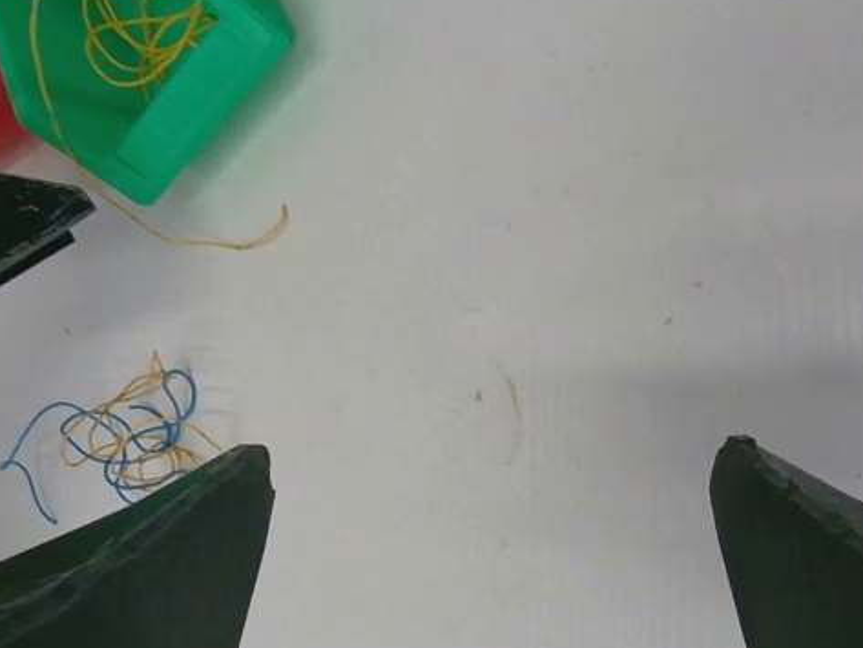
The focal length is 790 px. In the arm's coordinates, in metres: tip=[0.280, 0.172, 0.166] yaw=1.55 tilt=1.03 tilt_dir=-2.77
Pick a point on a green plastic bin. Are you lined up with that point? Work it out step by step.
Green plastic bin: pixel (139, 135)
Spot straight below the gripper: (711, 410)
Gap right in the picture ≈ -0.264 m
Gap up in the picture ≈ 0.130 m
Picture right, in the arm's axes = (cos(yaw), sin(yaw)) = (cos(1.55), sin(1.55)) = (0.021, 1.000)
Picture up, in the arm's axes = (-sin(yaw), cos(yaw)) = (-1.000, 0.021)
Move = gap right · picture right + gap up · picture up = -0.264 · (0.021, 1.000) + 0.130 · (-1.000, 0.021) = (-0.136, -0.261) m
Target = tip + move = (0.280, 0.172) + (-0.136, -0.261) = (0.144, -0.089) m
Distance to move = √((-0.136)² + (-0.261)²) = 0.294 m
Lined up (within 0.02 m)? 0.294 ≥ 0.02, so no
